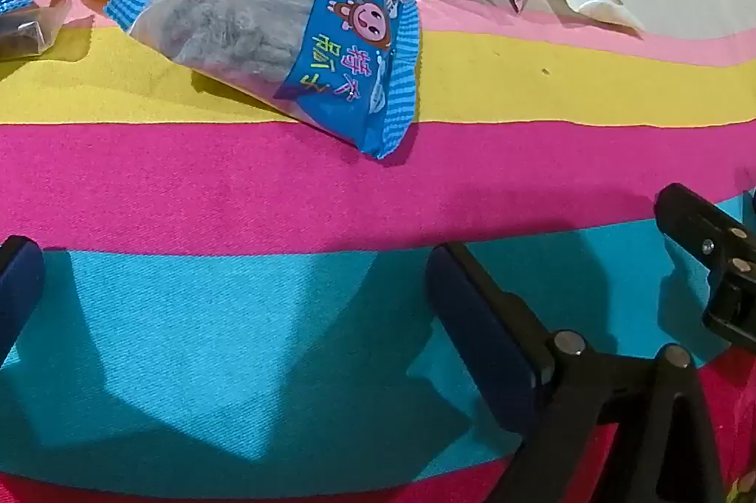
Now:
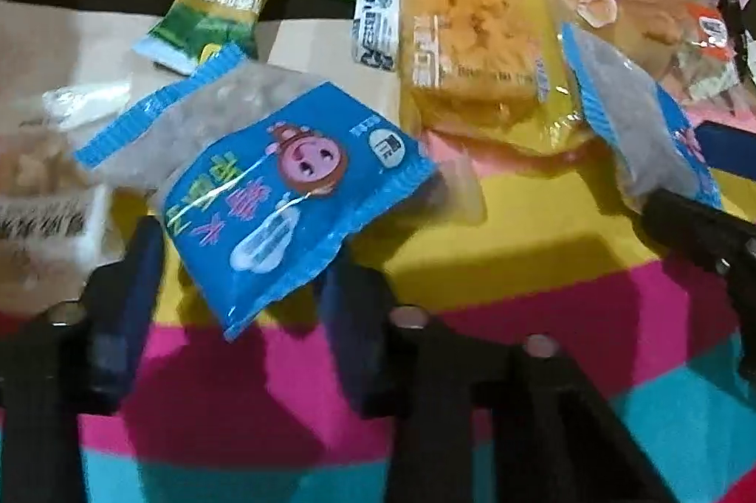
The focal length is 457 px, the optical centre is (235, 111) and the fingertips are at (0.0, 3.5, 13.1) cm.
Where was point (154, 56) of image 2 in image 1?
out of view
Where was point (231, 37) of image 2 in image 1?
out of view
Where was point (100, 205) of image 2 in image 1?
out of view
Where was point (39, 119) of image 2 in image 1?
out of view
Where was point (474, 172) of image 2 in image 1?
[92, 22]
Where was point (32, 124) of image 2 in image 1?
out of view
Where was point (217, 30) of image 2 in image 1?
out of view
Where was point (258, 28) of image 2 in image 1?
out of view
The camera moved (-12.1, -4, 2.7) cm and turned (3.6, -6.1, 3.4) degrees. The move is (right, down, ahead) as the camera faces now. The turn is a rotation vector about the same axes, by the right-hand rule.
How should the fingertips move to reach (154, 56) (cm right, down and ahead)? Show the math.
Match in image 1: out of view, so can't triangulate
Depth by eye: about 17.5 cm
Right of the camera = (x - centre x) * depth / focal length = (154 - 235) * 17.5 / 457 = -3.1 cm
Down from the camera = (y - centre y) * depth / focal length = (56 - 111) * 17.5 / 457 = -2.1 cm
Offset = (right, down, depth) - fingertips = (-3.1, -2.1, 17.5) - (0.0, 3.5, 13.1) = (-3.1, -5.6, 4.4) cm
Between the fingers? no
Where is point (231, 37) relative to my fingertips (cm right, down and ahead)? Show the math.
Match in image 1: out of view, so can't triangulate
Depth by eye: about 17.5 cm
Right of the camera = (x - centre x) * depth / focal length = (231 - 235) * 17.5 / 457 = -0.2 cm
Down from the camera = (y - centre y) * depth / focal length = (37 - 111) * 17.5 / 457 = -2.8 cm
Offset = (right, down, depth) - fingertips = (-0.2, -2.8, 17.5) - (0.0, 3.5, 13.1) = (-0.2, -6.3, 4.4) cm
Between the fingers? no
